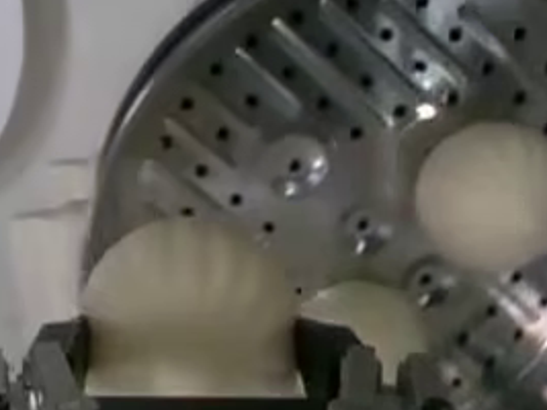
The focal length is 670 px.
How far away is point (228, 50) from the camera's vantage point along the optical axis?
0.338 meters

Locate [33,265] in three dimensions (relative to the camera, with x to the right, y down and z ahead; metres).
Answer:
(-0.113, 0.029, 0.304)

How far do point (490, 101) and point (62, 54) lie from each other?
0.932ft

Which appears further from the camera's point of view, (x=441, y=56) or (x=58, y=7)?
(x=58, y=7)

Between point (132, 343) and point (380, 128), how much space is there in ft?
0.665

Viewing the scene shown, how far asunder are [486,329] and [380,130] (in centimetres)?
13.8

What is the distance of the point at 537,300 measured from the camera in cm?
41.5

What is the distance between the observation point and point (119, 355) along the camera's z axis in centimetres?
21.2

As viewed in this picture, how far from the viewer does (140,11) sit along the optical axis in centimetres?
46.3

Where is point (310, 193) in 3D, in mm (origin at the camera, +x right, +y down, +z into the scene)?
(18, -6, 373)

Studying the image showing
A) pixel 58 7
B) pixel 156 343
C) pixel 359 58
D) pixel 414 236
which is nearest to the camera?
pixel 156 343

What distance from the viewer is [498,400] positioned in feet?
1.369

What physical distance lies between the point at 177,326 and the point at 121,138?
147mm

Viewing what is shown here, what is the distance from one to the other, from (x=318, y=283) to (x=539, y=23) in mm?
176

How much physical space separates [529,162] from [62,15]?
312 mm

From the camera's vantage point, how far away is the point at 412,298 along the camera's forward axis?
399mm

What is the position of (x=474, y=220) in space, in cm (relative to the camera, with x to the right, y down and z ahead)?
(9.5, 0.7, 34.5)

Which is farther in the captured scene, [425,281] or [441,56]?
[425,281]

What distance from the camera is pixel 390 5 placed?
345 millimetres

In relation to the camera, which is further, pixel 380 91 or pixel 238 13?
pixel 380 91

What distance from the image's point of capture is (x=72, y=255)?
0.988 feet

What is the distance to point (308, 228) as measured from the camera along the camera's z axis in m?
0.380

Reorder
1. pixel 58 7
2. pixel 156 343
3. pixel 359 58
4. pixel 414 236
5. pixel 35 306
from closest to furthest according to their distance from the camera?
1. pixel 156 343
2. pixel 35 306
3. pixel 359 58
4. pixel 414 236
5. pixel 58 7
